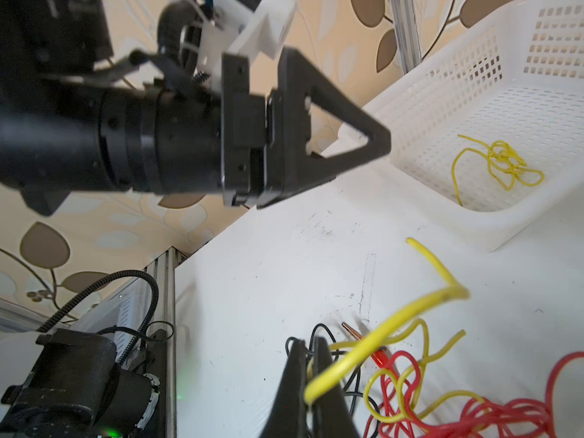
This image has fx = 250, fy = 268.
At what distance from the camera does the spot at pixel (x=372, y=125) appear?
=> Looks like 0.146 m.
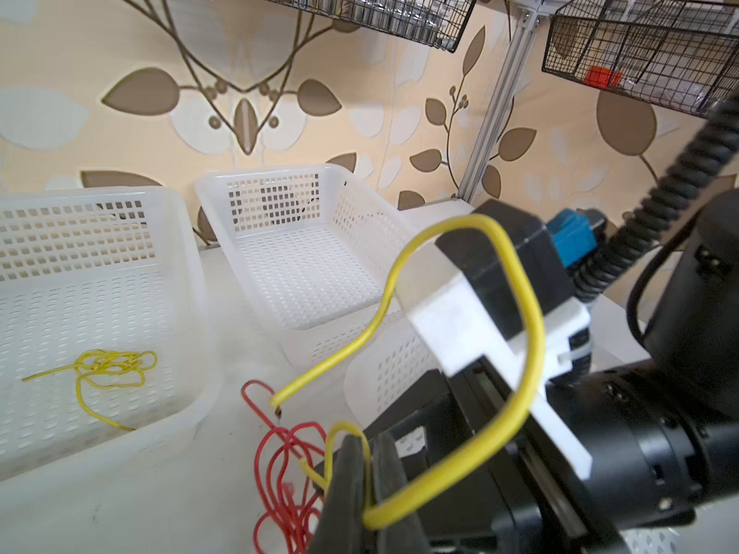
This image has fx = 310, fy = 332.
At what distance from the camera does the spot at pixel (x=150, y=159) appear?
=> Looks like 0.429 m.
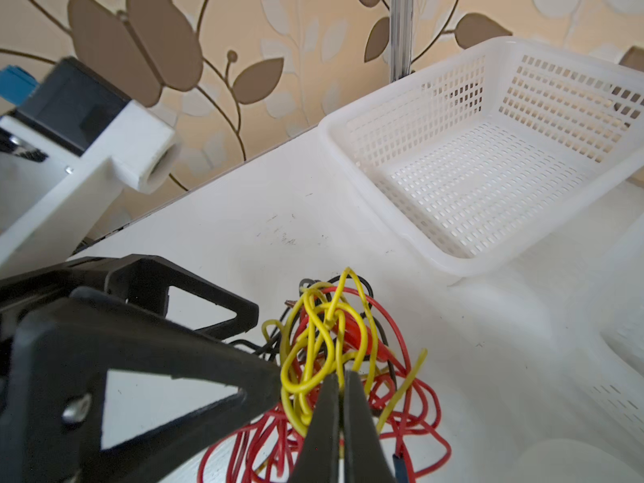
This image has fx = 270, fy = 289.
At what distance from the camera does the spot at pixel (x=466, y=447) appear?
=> Looks like 0.223 m.
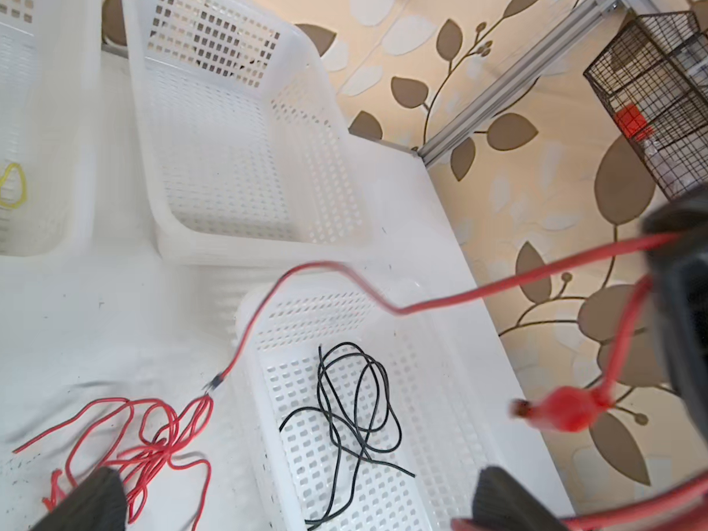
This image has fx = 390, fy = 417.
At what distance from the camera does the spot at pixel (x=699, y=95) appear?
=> Looks like 0.544 m.
